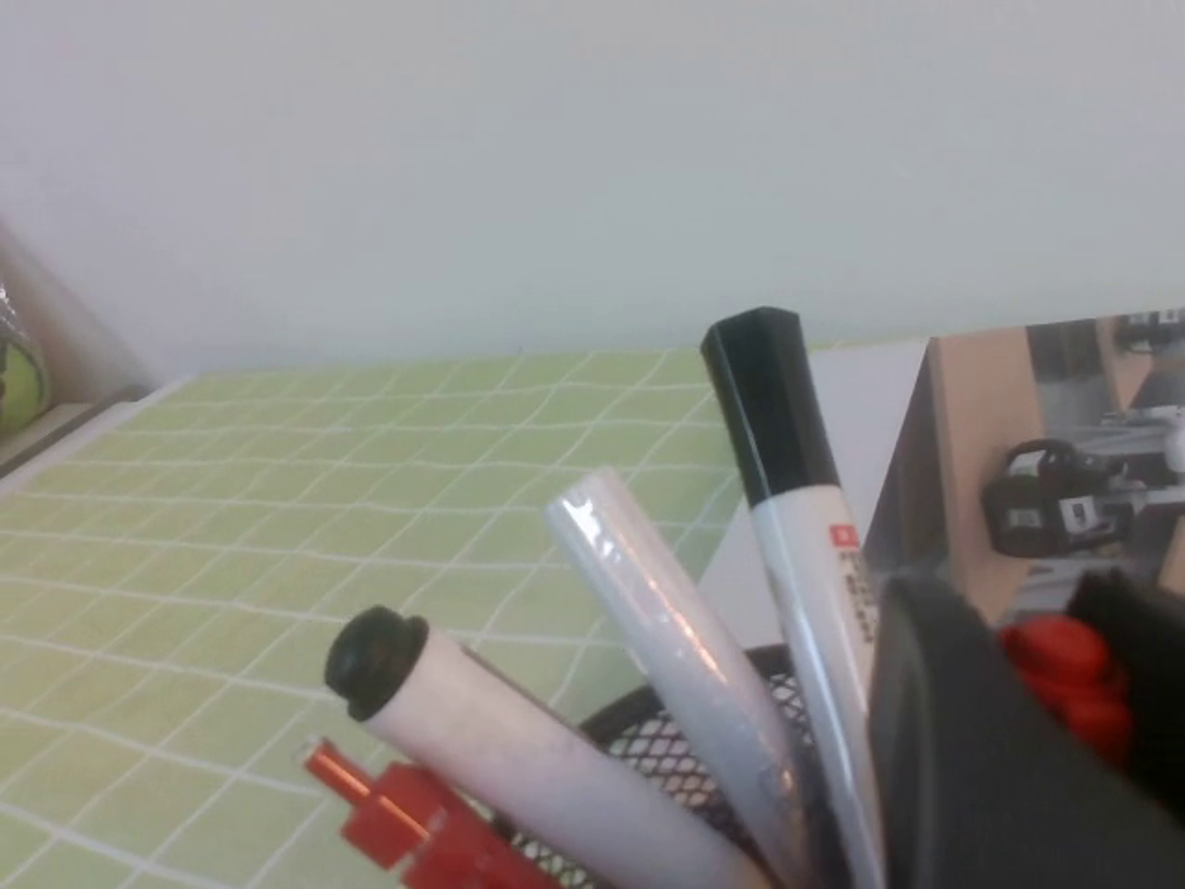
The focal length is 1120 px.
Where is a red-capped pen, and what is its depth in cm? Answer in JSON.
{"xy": [1052, 673], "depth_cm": 9.1}
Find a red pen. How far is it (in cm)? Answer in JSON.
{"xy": [408, 815], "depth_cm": 13.3}
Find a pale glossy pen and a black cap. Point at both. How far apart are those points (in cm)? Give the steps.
Pale glossy pen: pixel (648, 612), depth ≈ 14.6 cm
Black cap: pixel (787, 484), depth ≈ 16.3 cm
Offset in the image plane ≈ 2.7 cm
Depth offset = 16.3 − 14.6 = 1.7 cm
Straight-line distance = √(offset in the image plane² + depth offset²) = √(2.7² + 1.7²) = 3.2 cm
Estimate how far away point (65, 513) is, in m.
0.664
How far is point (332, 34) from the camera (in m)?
0.581
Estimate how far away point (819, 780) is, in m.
0.141
